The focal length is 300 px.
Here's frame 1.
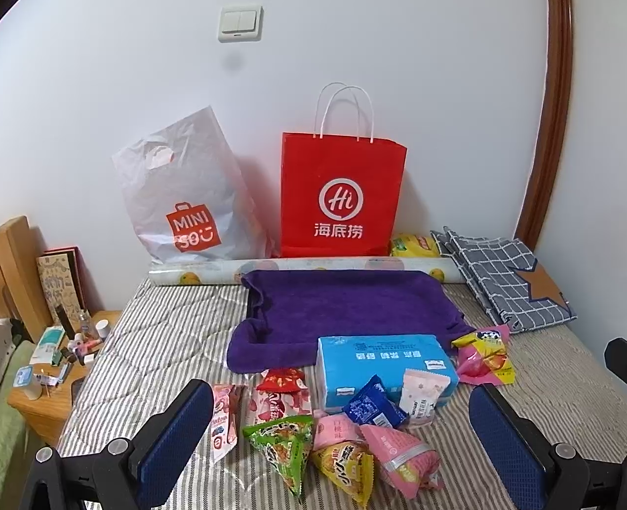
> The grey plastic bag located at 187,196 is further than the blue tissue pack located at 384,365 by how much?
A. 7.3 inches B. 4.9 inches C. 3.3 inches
A
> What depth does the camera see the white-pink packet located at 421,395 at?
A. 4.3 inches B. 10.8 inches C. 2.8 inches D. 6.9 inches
B
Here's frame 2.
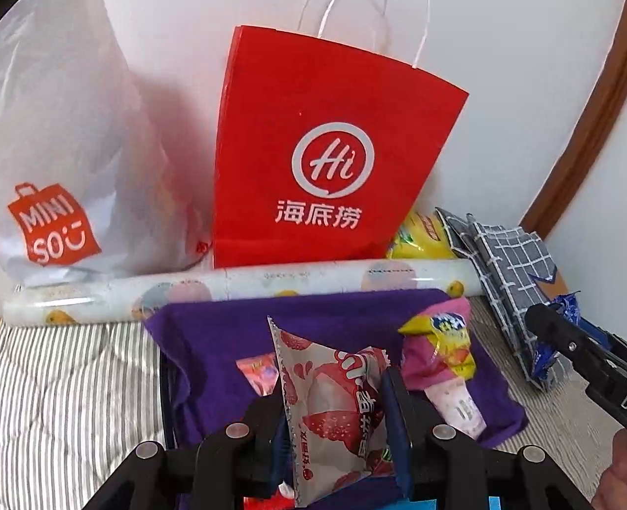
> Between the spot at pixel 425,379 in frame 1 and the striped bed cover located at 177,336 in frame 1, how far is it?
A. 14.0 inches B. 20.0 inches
A
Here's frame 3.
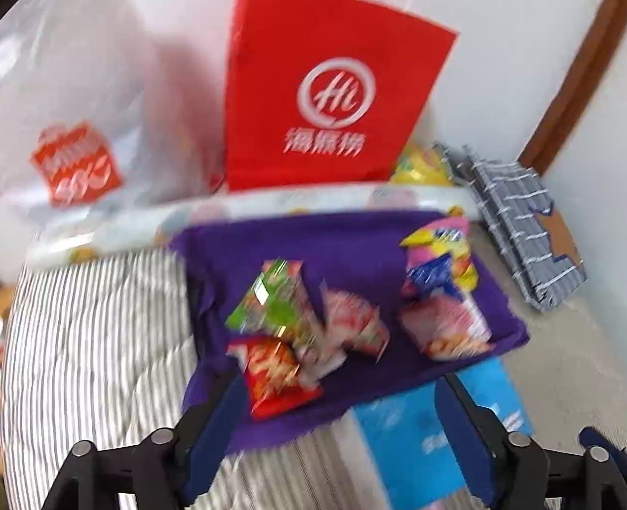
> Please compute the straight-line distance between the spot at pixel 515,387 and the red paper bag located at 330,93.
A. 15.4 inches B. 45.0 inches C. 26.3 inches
A
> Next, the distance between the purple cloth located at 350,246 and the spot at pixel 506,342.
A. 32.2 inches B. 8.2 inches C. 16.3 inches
B
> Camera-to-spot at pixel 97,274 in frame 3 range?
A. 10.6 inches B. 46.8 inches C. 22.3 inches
A
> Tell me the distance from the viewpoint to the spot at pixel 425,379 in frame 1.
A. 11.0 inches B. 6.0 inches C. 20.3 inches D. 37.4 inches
A
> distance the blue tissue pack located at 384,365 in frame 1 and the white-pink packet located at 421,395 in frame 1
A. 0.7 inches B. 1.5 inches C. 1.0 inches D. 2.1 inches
D
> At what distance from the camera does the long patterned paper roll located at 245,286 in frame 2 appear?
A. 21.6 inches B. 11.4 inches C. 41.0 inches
B
